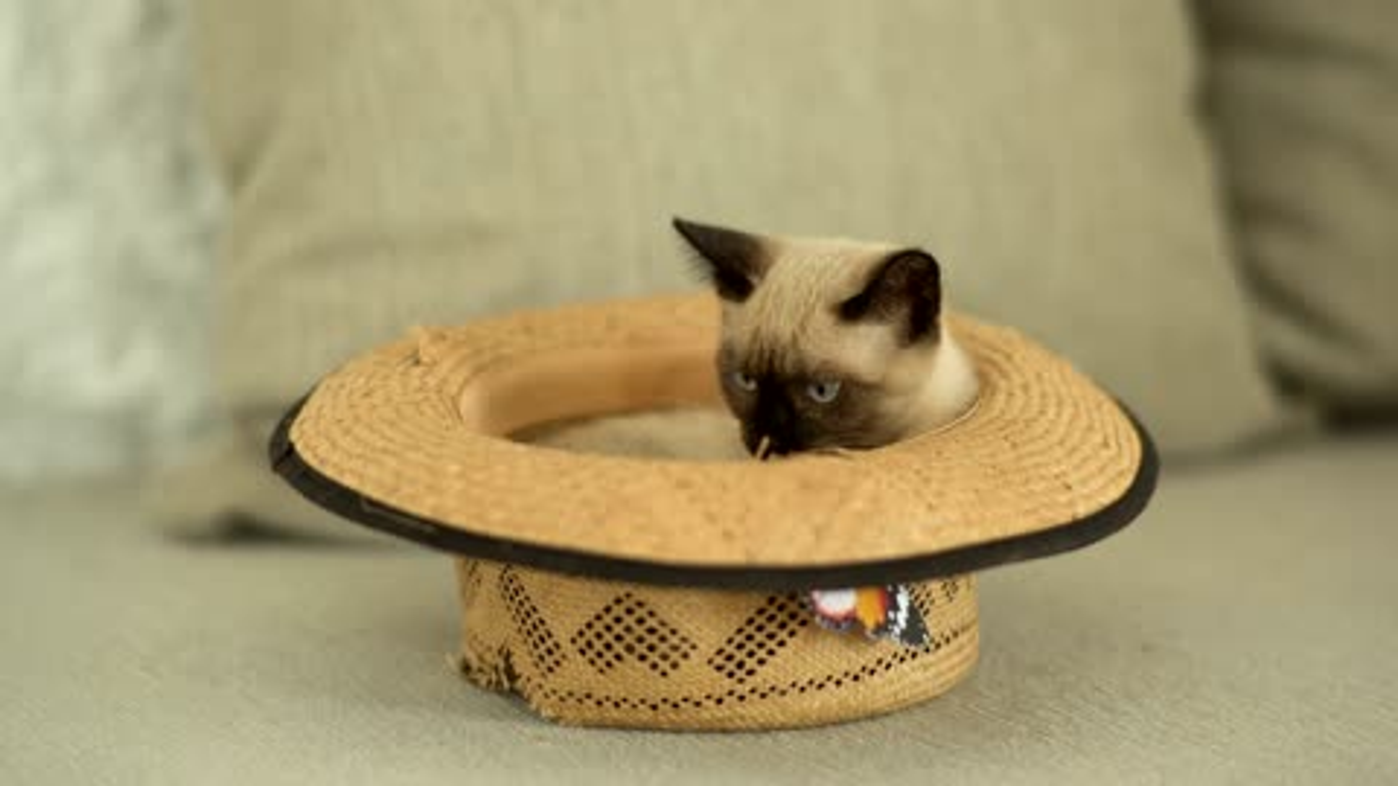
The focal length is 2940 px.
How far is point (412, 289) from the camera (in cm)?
128.8
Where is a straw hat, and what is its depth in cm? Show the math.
Pixel: (700, 513)
Edge pixels: (281, 435), (1146, 487)
Size in pixels = sqrt((1146 - 281)^2 + (487 - 435)^2) = 867 px
Physical size ≈ 30.6 cm
Depth = focal length * physical size / size in pixels = 2940 * 30.6 / 867 = 103.8 cm
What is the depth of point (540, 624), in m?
1.07
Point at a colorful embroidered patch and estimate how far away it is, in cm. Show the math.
Pixel: (872, 612)
Edge pixels: (811, 601), (924, 624)
Size in pixels = sqrt((924 - 811)^2 + (624 - 601)^2) = 115 px
Physical size ≈ 4.1 cm
Depth = focal length * physical size / size in pixels = 2940 * 4.1 / 115 = 104.8 cm
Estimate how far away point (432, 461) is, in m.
1.03
